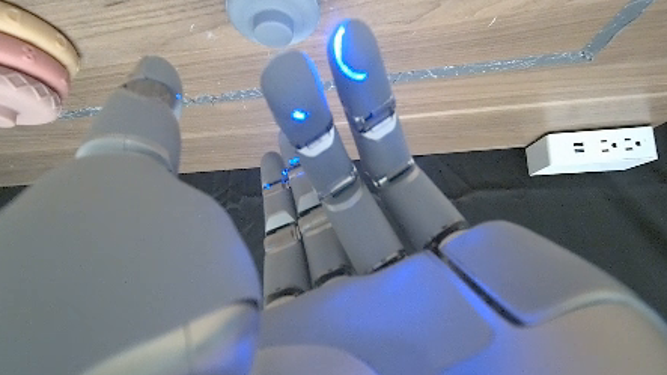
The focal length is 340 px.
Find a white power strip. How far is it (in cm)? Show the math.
Pixel: (606, 149)
Edge pixels: (590, 131), (593, 170)
Size in pixels = √((593 - 590)² + (170 - 131)²) = 39 px
Real size ≈ 5.7 cm
Depth = focal length · real size / size in pixels = 340 · 5.7 / 39 = 49.7 cm
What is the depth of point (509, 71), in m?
0.323
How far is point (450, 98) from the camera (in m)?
0.371
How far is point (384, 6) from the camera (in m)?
0.233
